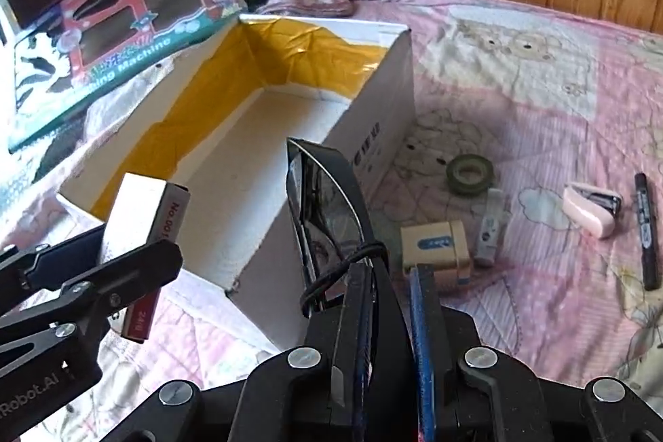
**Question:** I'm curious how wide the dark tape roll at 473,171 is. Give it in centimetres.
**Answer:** About 5.0 cm

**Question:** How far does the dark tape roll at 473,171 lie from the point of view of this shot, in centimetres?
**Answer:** About 42.1 cm

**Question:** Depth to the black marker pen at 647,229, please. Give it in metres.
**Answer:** About 0.335 m

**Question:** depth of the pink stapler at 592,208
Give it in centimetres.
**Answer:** About 34.7 cm

